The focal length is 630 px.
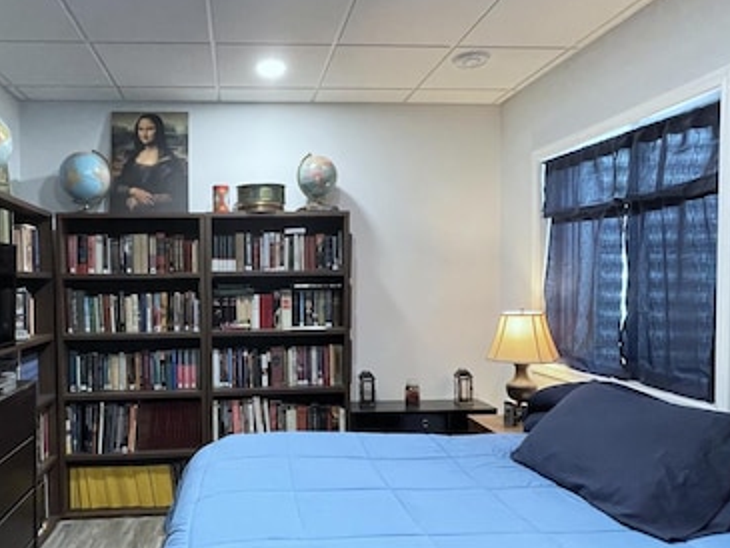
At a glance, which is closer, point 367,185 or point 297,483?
point 297,483

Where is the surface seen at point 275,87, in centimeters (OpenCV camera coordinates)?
(-55, -108, 378)

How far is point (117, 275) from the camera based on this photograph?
360 centimetres

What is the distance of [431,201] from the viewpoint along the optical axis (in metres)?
4.34

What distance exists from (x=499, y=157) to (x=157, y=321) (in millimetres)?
2473

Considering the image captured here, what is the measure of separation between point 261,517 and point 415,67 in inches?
104

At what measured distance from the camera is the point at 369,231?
4.25 metres

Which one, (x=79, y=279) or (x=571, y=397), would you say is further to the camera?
(x=79, y=279)

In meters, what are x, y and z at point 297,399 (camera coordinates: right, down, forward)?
(-0.44, 0.80, 3.96)

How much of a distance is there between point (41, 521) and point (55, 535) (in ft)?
0.77

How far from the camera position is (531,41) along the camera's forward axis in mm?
3323

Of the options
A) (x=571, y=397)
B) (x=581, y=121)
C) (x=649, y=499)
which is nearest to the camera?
(x=649, y=499)

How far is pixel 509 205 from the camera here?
14.2 feet

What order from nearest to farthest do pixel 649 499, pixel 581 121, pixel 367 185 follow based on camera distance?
1. pixel 649 499
2. pixel 581 121
3. pixel 367 185

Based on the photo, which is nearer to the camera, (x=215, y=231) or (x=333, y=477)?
(x=333, y=477)

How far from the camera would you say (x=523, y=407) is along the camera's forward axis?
351cm

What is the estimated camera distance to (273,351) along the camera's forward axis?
3.85 m

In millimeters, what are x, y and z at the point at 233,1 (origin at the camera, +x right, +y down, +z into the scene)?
(-552, -1106, 2636)

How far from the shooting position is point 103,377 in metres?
3.61

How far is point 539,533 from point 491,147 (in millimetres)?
3153

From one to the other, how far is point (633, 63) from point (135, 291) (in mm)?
2942

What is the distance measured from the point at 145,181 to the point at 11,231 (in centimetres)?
106

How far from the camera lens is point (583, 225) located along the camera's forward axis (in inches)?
141
